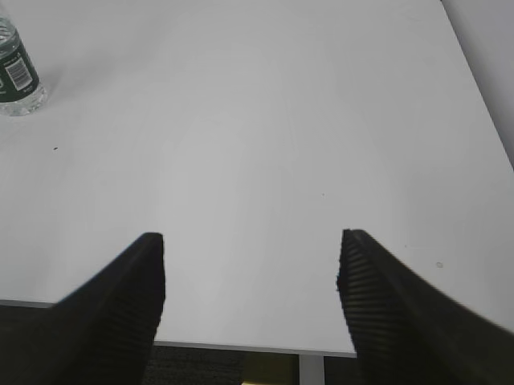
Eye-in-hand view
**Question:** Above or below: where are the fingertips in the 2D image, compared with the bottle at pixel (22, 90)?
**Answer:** Below.

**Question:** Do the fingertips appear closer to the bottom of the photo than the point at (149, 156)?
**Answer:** Yes.

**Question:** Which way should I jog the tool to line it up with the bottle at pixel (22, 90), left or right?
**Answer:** Left.

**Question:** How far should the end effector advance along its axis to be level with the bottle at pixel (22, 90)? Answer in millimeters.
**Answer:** Approximately 335 millimeters.

